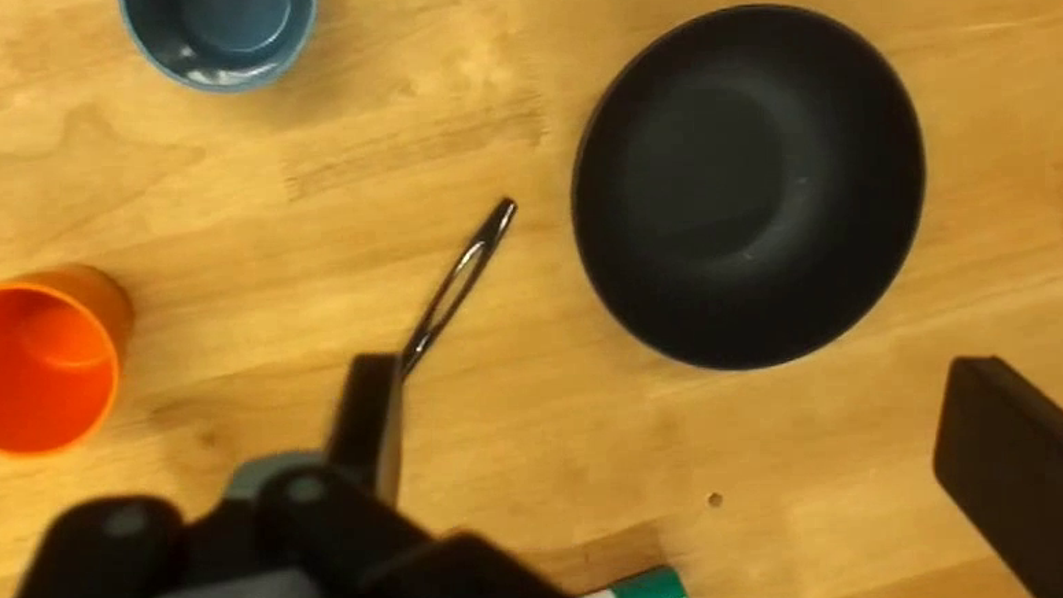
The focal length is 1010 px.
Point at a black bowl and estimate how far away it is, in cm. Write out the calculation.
Position in the image: (752, 161)
Opposite edges: (748, 6), (748, 368)
Span in pixels = 368 - 6 = 362 px
Actual span ≈ 17.1 cm
Distance = focal length * actual span / span in pixels = 1010 * 17.1 / 362 = 47.7 cm
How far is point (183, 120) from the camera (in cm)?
48.9
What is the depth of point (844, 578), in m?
0.60
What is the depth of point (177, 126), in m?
0.49
